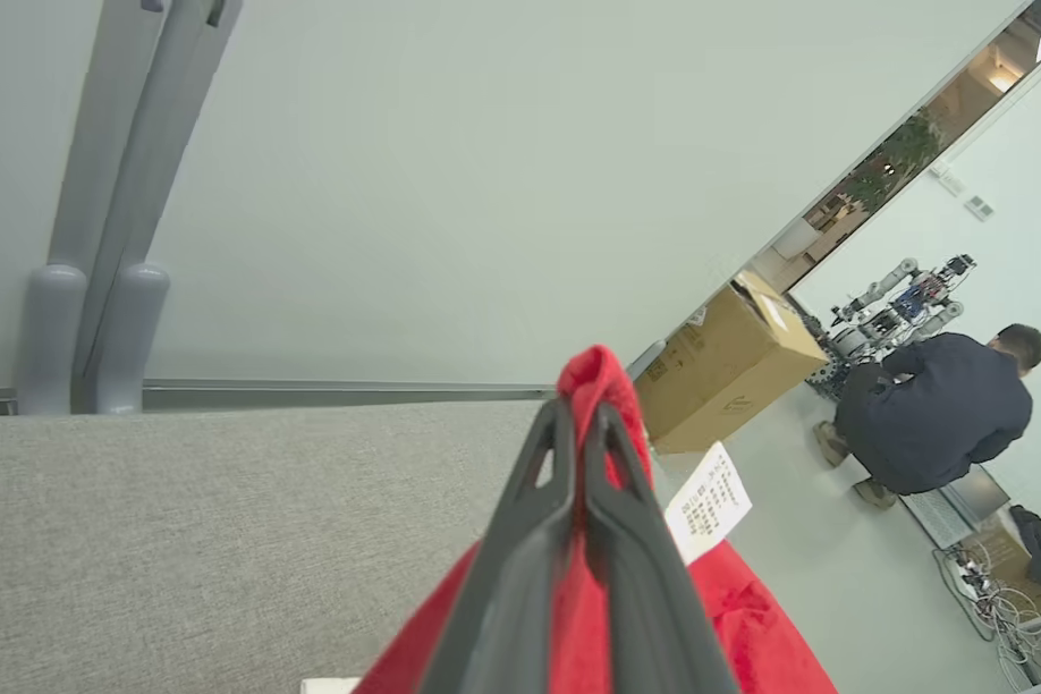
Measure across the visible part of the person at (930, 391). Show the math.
Actual size ≈ 54.6 cm
Edges: (911, 342), (964, 475)
Apparent size = sqrt((964 - 911)^2 + (475 - 342)^2) = 143 px
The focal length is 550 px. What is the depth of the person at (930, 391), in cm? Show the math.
Depth = focal length * actual size / apparent size = 550 * 54.6 / 143 = 210.0 cm
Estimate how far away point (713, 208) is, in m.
0.85
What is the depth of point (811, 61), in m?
0.70
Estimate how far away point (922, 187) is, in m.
3.22
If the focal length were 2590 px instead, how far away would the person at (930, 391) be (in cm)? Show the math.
Depth = focal length * actual size / apparent size = 2590 * 54.6 / 143 = 988.9 cm
